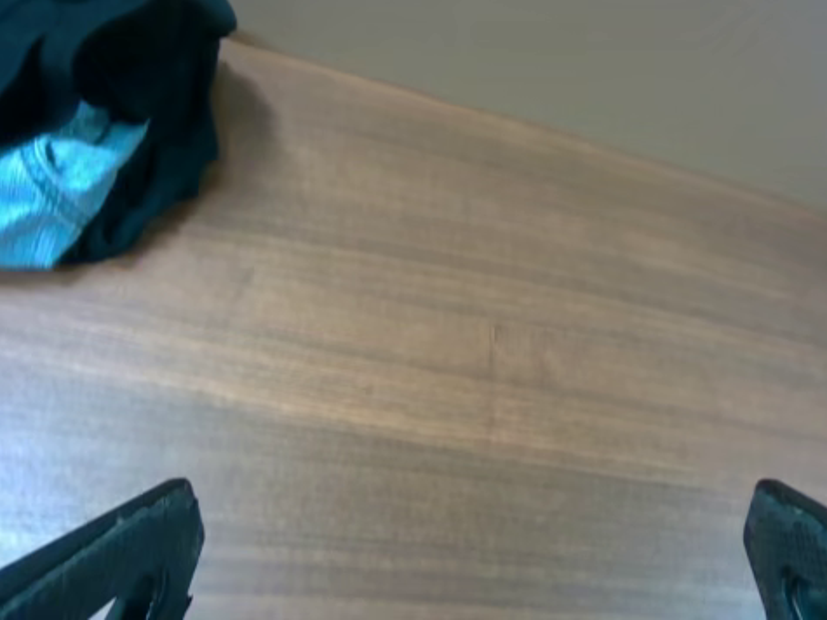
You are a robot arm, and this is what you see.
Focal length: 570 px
(1) How far ahead of the fingertips, in the direction they point, is the pale grey-blue garment at (11, 201)? Answer in millimetres.
Solution: Along the tool axis, the pale grey-blue garment at (11, 201) sits beyond the tool tip by 211 mm.
(2) Operator check: the pale grey-blue garment at (11, 201) left or right of TCP?
Solution: The pale grey-blue garment at (11, 201) lies to the gripper's left.
(3) Looking at the image, is the black garment at (26, 53) situated on the gripper's left or right?
Solution: With respect to the fingers, the black garment at (26, 53) is located on the left.
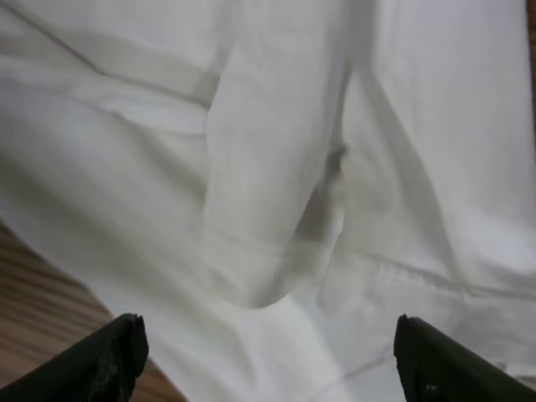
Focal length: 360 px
(4) How far ahead of the fingertips, in the direction they point, is the white fabric at (255, 158)? Answer in millimetres.
Solution: Along the tool axis, the white fabric at (255, 158) sits beyond the tool tip by 79 mm.
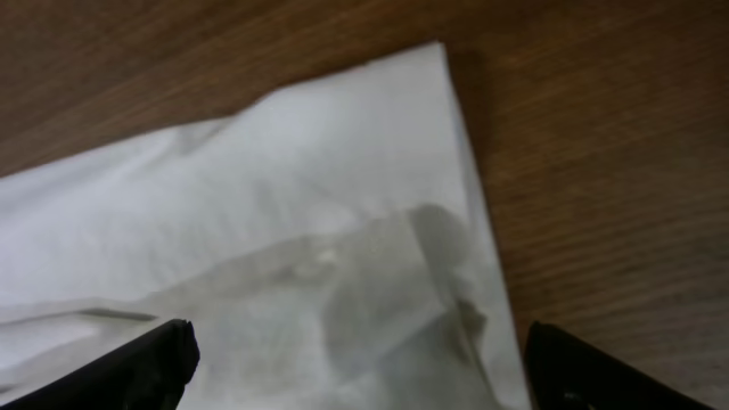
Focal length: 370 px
(5) How far ahead of the fingertips, in the direction they point, is the white fabric at (279, 222)? Answer in millimetres.
Solution: Along the tool axis, the white fabric at (279, 222) sits beyond the tool tip by 63 mm.
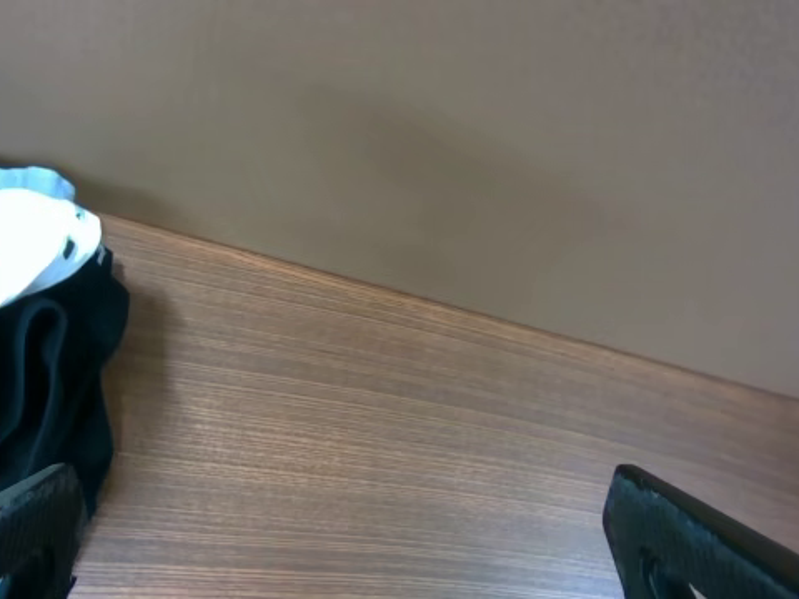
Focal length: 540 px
(6) How far ahead of the fingertips, in the direction they point, is the black garment at (27, 358)? Answer in millimetres.
Solution: Along the tool axis, the black garment at (27, 358) sits beyond the tool tip by 153 mm.
